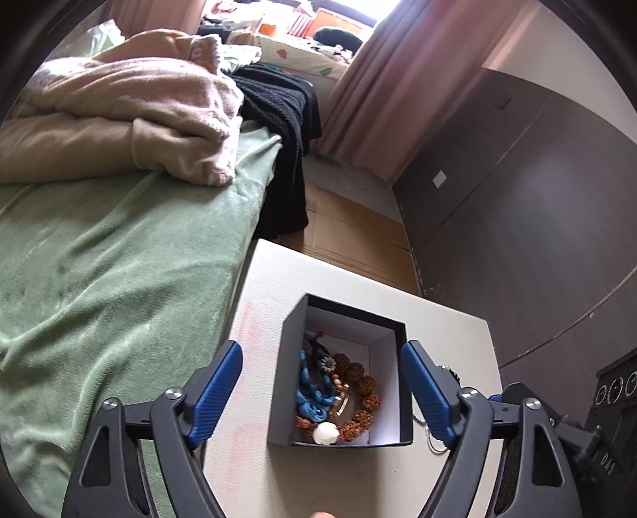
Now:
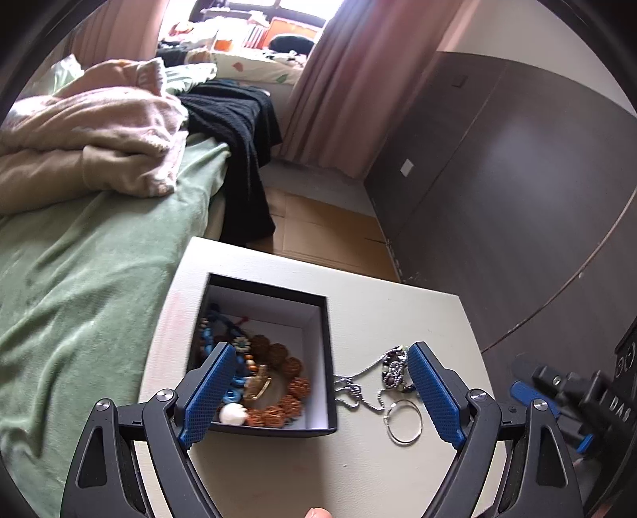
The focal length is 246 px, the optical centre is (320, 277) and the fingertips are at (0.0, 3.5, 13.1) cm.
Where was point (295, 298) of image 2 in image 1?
[374, 321]
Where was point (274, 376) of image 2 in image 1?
[351, 393]
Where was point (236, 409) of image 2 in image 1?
[330, 428]
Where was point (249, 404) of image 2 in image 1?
[333, 420]
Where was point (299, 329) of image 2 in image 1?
[365, 346]
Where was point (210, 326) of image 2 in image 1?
[303, 346]
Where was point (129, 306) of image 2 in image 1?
[193, 311]
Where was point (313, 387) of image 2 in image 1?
[383, 403]
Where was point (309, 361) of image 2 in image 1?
[379, 379]
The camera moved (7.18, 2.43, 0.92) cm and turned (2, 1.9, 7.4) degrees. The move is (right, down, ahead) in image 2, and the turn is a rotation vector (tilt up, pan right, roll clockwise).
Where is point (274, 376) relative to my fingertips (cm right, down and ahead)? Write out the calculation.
Same point in image 1: (351, 393)
Lens distortion: too large to triangulate
Depth by eye ≈ 19.1 cm
Right of the camera ≈ -3.8 cm
Down from the camera ≈ 8.3 cm
Offset = (right, down, depth) - fingertips = (-3.8, 8.3, 19.1) - (0.0, 3.5, 13.1) = (-3.8, 4.8, 6.0) cm
Between the fingers? no
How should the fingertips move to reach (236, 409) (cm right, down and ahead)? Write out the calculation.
Same point in image 1: (330, 428)
Lens distortion: too large to triangulate
Depth by eye ≈ 13.8 cm
Right of the camera ≈ -5.6 cm
Down from the camera ≈ 8.7 cm
Offset = (right, down, depth) - fingertips = (-5.6, 8.7, 13.8) - (0.0, 3.5, 13.1) = (-5.6, 5.2, 0.7) cm
Between the fingers? no
